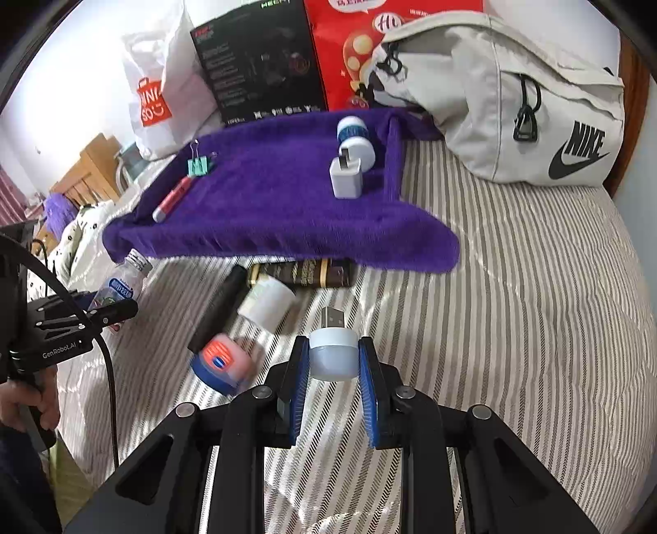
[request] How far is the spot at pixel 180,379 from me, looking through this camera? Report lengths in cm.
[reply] 16.1 cm from the camera.
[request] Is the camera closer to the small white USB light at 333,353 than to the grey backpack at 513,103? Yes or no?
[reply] yes
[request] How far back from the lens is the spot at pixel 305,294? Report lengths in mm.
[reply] I'd say 186 mm.
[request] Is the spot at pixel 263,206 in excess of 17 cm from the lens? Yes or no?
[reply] yes
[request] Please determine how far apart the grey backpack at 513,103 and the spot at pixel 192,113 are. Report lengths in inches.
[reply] About 19.5 in.
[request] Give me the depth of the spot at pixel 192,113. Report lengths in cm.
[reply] Close to 34.4 cm.
